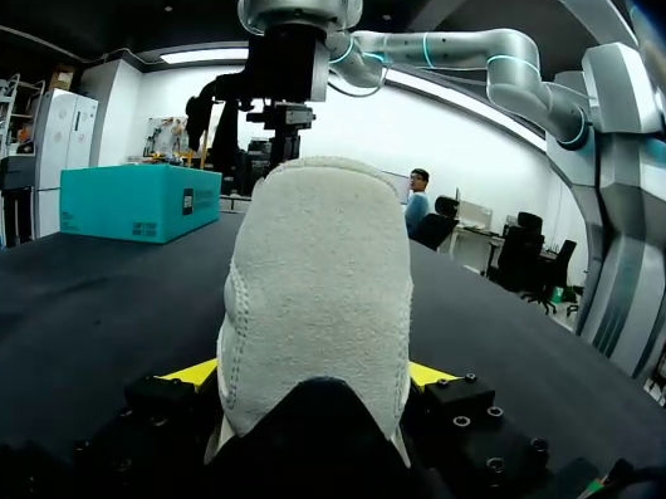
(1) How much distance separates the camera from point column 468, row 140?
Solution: 324.0 centimeters.
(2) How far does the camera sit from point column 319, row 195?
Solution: 7.8 centimeters.
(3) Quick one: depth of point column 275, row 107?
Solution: 21.4 centimeters.
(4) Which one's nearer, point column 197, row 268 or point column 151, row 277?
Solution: Point column 151, row 277.
